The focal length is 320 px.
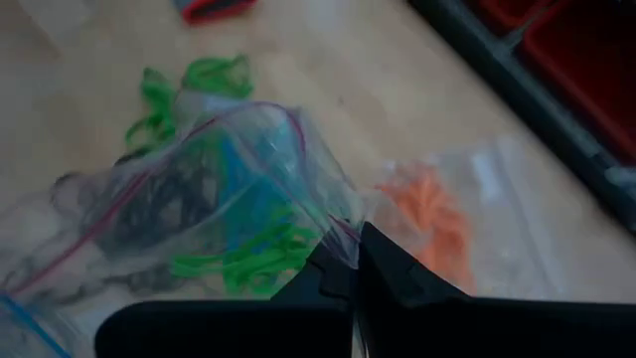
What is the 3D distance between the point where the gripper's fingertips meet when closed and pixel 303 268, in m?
0.041

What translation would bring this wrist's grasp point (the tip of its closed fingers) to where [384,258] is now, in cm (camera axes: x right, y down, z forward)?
(0.4, -0.1, -3.4)

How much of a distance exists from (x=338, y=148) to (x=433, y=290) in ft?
0.841

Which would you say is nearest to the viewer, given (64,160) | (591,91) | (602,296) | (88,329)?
(88,329)

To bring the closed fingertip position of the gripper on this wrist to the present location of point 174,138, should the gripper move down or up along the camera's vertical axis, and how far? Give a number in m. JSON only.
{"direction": "up", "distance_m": 0.055}

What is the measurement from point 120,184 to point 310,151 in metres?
0.162

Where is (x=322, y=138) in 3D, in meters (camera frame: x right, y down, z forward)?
(0.001, -0.041, 0.311)

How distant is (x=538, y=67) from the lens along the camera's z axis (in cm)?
95.8

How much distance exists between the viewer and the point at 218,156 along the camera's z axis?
27.6 cm

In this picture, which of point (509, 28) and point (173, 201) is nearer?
point (173, 201)

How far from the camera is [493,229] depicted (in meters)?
0.304

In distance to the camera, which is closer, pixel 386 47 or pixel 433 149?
pixel 433 149

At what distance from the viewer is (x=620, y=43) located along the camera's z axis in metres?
0.967

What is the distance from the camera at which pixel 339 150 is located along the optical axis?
1.020ft

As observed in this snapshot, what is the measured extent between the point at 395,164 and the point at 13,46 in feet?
1.169

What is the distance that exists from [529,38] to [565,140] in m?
0.790

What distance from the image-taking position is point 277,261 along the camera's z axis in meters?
0.260

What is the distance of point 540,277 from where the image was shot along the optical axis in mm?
308

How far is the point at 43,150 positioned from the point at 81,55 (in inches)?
3.72

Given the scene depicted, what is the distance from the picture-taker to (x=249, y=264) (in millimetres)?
256

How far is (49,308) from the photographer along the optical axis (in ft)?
0.741

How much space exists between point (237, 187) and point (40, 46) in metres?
0.218

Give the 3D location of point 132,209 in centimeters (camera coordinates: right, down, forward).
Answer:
(-15.0, 2.2, 25.4)

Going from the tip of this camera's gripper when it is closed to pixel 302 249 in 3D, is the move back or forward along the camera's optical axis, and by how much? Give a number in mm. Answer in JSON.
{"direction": "forward", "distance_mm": 156}

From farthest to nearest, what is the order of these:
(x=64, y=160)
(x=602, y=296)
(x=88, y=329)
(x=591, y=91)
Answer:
(x=591, y=91)
(x=602, y=296)
(x=64, y=160)
(x=88, y=329)

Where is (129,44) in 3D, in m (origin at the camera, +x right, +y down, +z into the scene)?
(-0.180, -0.129, 0.300)

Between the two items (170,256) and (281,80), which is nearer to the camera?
(170,256)
